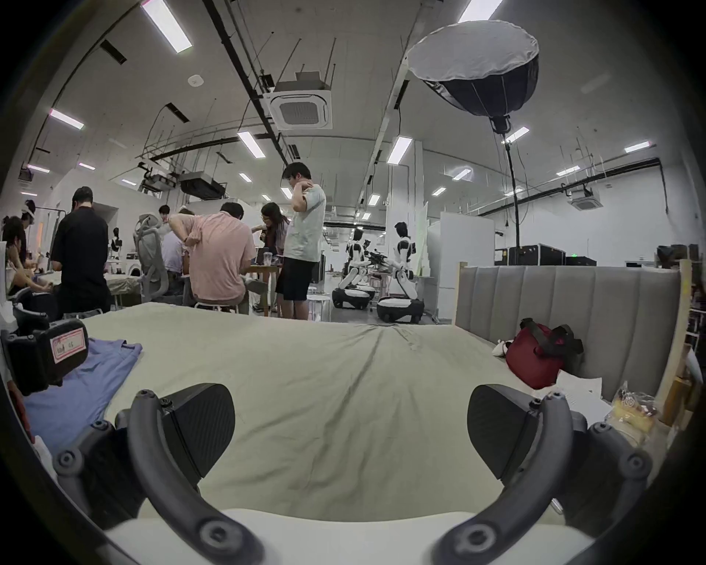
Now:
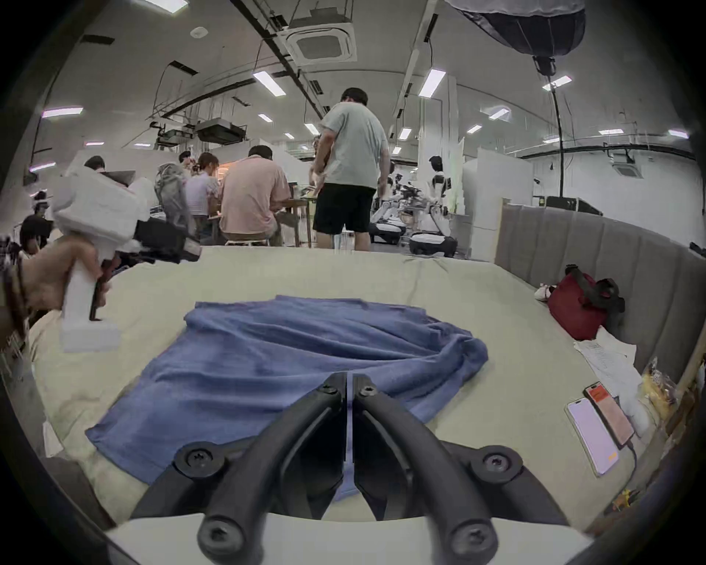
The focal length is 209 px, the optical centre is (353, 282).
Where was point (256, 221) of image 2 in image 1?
[225, 286]
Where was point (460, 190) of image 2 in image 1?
[425, 253]
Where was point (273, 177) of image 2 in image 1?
[243, 240]
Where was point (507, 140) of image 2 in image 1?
[470, 198]
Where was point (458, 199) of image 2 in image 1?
[423, 262]
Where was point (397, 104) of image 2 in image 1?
[367, 171]
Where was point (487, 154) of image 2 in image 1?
[450, 217]
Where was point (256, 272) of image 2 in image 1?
[222, 342]
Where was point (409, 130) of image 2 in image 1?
[378, 196]
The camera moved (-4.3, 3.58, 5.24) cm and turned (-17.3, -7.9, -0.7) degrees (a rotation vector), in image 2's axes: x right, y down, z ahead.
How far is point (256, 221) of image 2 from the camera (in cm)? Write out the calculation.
Match in image 1: (225, 286)
Lens distortion: too large to triangulate
Estimated depth ~ 133.1 cm
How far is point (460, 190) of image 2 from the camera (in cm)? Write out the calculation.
Match in image 1: (425, 253)
Lens distortion: too large to triangulate
Estimated depth ~ 307.9 cm
